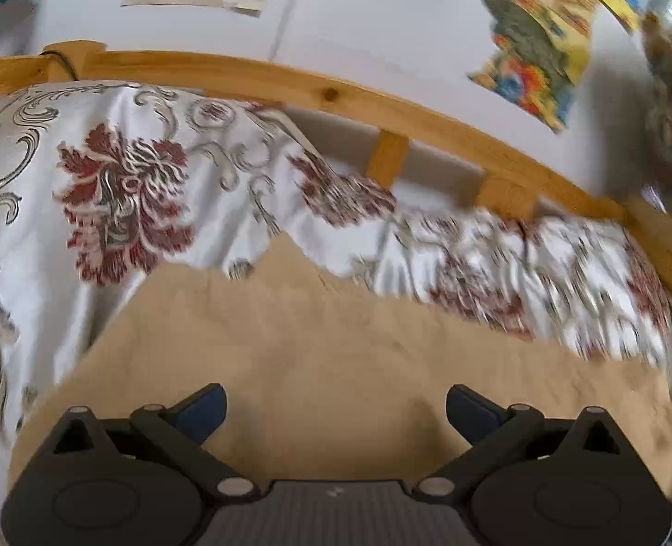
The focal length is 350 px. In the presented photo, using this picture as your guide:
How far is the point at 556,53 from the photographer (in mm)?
456

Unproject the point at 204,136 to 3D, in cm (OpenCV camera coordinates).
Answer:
(-14.1, -15.0, 33.3)

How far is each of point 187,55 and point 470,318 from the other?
0.496m

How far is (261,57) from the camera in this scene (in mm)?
454

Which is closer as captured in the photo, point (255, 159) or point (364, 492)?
point (364, 492)

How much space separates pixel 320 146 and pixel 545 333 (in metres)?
0.393

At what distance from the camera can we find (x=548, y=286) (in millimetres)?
383

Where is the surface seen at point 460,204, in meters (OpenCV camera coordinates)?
(0.209, -0.118, 0.547)

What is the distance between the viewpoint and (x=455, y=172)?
1.713 feet

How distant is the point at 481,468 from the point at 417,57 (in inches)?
22.90

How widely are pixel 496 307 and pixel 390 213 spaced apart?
182 mm

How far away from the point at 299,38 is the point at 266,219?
1.091 ft

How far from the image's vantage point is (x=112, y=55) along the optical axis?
1.162 feet

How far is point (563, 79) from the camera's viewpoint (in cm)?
48.4

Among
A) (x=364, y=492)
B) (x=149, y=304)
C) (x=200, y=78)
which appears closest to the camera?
(x=364, y=492)

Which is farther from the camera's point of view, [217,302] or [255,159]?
[255,159]

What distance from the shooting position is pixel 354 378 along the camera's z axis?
19.6 cm

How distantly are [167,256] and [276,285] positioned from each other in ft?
0.304

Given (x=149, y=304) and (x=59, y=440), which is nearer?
(x=59, y=440)

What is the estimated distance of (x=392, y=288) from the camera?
32.0 cm

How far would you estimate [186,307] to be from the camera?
0.663ft

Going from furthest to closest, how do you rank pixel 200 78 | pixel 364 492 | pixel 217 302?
pixel 200 78, pixel 217 302, pixel 364 492

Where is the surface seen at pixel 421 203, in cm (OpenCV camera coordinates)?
(13.7, -11.3, 53.9)
